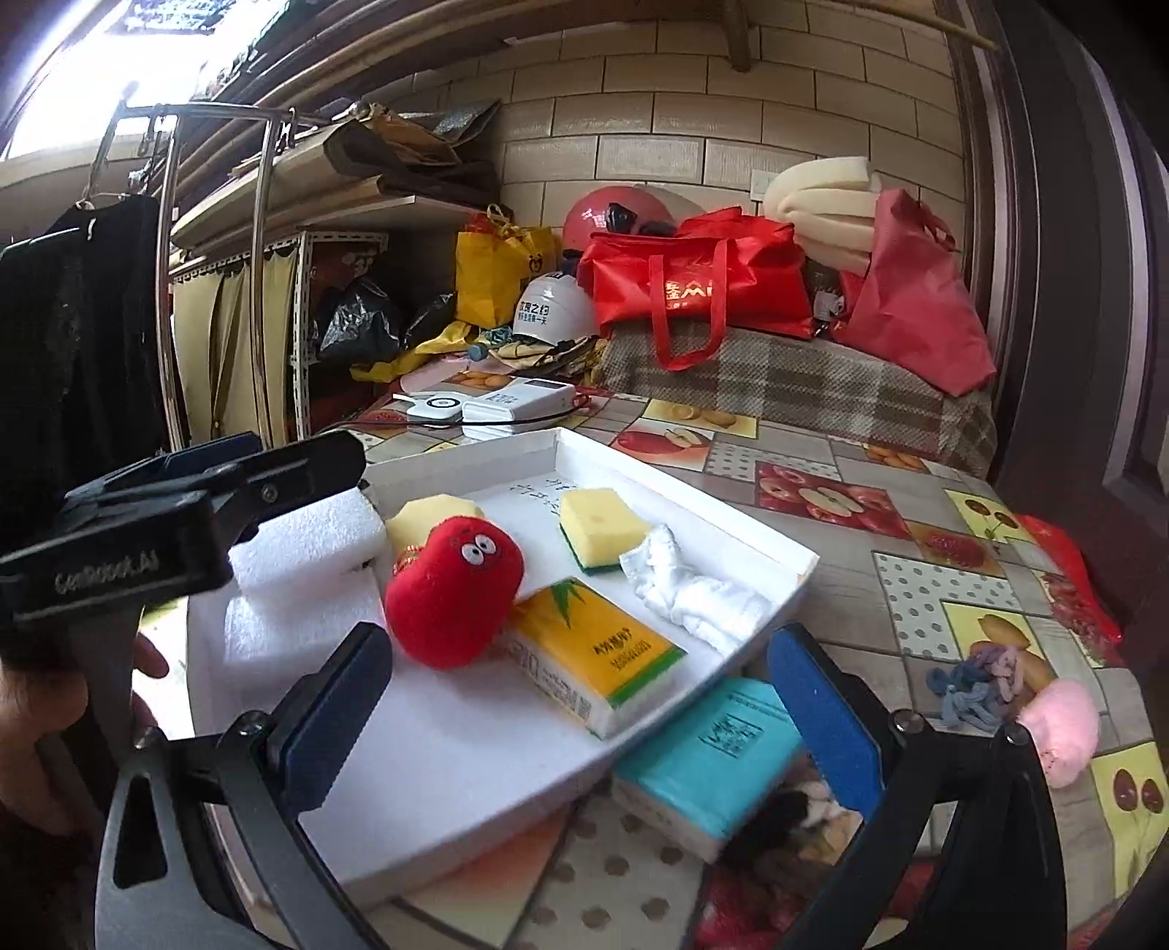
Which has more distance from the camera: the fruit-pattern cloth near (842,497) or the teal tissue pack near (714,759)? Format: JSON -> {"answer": "fruit-pattern cloth"}
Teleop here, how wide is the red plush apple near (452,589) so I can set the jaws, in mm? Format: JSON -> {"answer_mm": 45}
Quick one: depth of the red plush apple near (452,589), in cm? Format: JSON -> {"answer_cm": 16.9}
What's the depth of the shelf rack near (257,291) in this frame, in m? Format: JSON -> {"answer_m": 0.674}
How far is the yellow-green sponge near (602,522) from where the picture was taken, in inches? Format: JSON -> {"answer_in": 10.8}
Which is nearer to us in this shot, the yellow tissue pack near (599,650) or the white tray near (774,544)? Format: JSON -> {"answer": "yellow tissue pack"}
